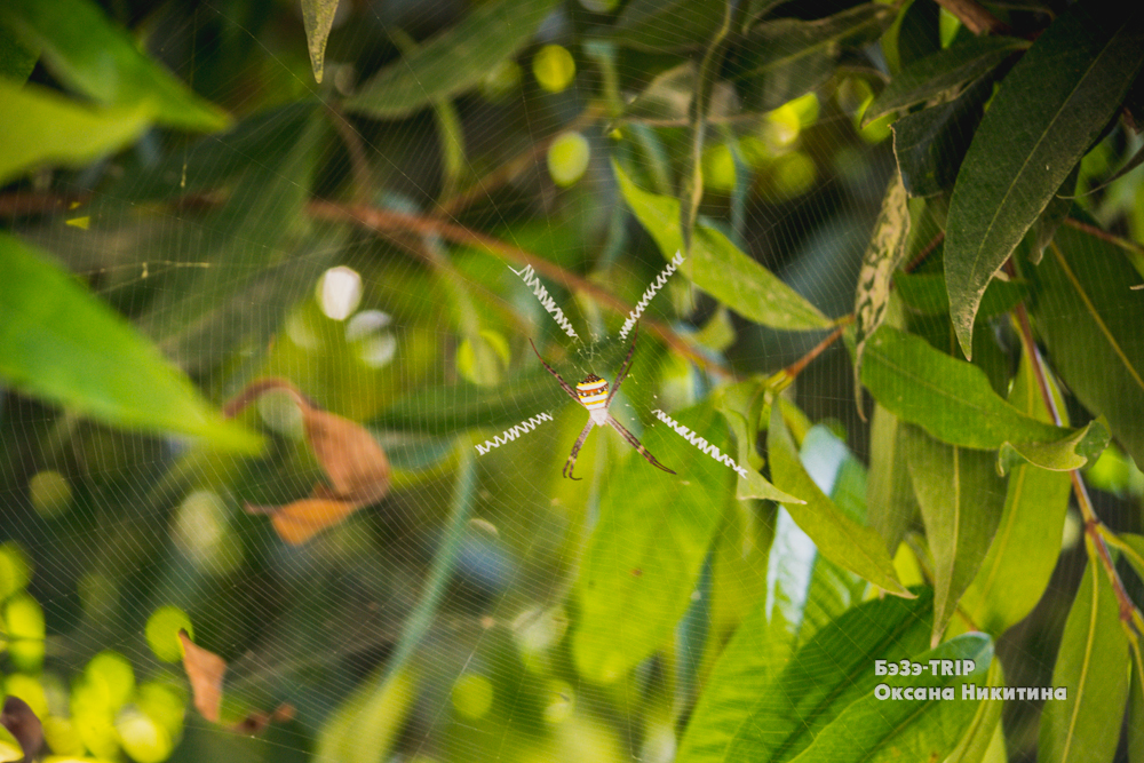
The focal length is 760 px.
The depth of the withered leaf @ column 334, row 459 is 20.6 centimetres.
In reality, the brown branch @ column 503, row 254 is 0.4 centimetres wide.
